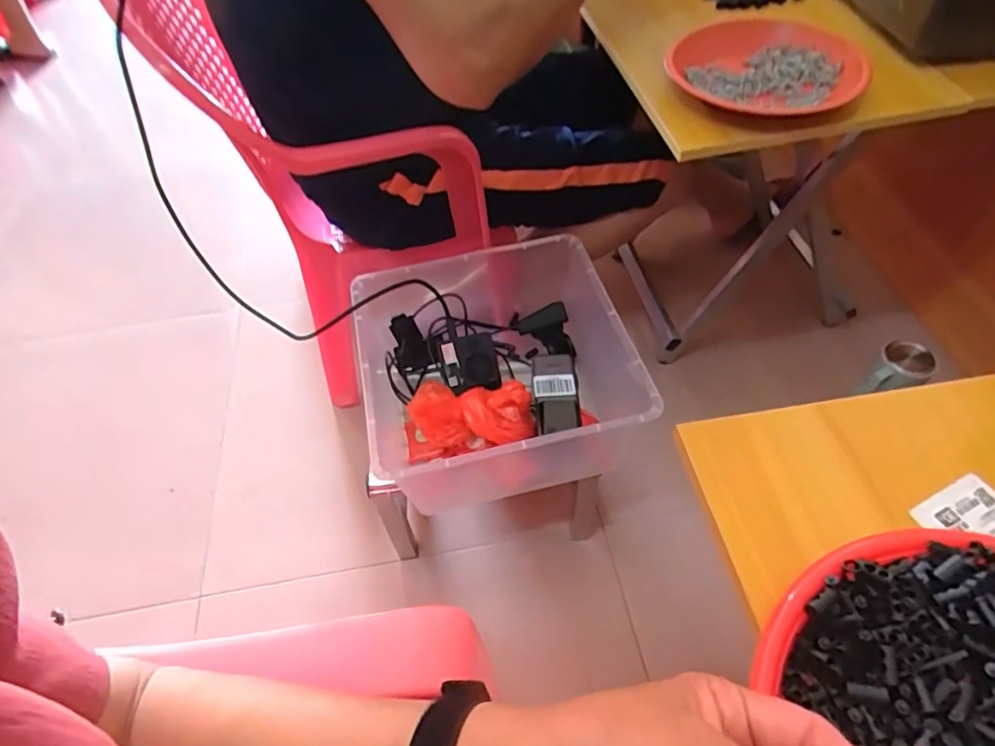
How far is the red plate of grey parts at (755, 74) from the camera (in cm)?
64.0
